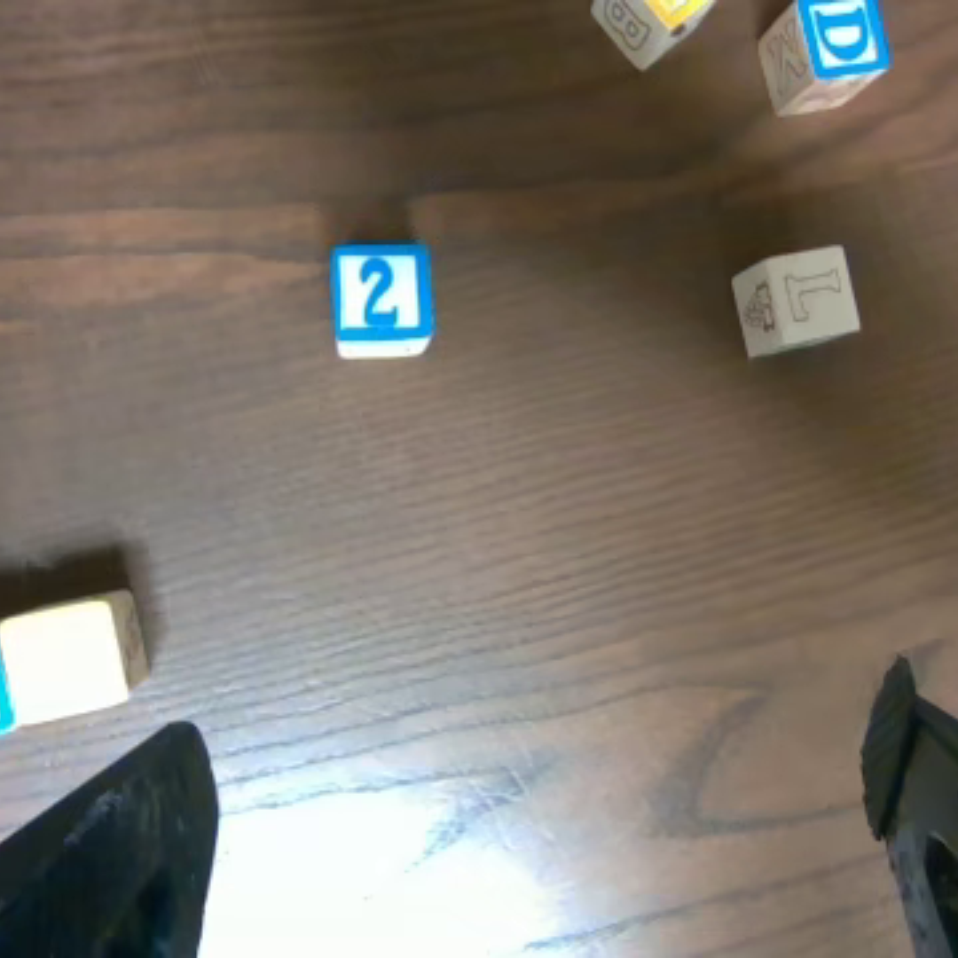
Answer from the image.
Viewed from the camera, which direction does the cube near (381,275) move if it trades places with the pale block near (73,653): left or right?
Left.
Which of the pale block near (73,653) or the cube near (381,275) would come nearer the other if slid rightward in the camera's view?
The pale block.
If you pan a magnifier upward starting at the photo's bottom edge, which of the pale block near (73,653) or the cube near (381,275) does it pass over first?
The pale block.
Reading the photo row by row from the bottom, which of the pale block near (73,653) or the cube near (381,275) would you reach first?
The pale block.
